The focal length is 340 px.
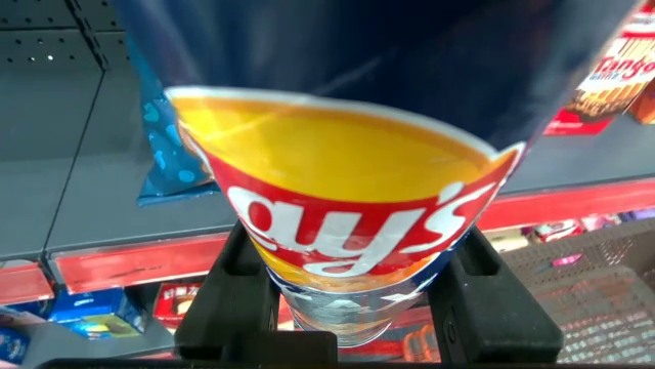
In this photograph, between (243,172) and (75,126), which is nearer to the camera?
(243,172)

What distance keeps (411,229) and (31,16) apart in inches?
20.81

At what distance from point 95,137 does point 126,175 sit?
0.246ft

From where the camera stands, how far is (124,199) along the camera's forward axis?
0.333 m

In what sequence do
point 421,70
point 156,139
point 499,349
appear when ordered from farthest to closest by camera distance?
point 156,139 > point 499,349 > point 421,70

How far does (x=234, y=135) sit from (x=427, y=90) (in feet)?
0.080

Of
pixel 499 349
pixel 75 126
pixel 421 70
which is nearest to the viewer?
pixel 421 70

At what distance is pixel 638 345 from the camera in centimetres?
41.2

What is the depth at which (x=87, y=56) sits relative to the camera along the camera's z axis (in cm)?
43.3

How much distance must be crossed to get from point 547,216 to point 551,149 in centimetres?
8.6

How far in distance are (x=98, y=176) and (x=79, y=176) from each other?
2.0 centimetres

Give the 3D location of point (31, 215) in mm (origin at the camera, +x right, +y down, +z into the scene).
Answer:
(-280, 28, 321)

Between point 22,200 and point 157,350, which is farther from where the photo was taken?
point 157,350

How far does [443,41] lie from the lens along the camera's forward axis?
0.033m

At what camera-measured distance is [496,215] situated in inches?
15.10

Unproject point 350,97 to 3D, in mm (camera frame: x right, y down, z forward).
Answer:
(3, -10, 37)

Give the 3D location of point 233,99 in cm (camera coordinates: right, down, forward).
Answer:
(-1.1, -1.0, 4.0)

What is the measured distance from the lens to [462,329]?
75 millimetres

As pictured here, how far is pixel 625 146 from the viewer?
43.5 centimetres

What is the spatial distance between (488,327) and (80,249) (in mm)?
349

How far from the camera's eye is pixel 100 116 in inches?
15.78

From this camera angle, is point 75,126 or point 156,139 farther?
point 75,126

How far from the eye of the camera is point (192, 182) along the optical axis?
0.311 metres
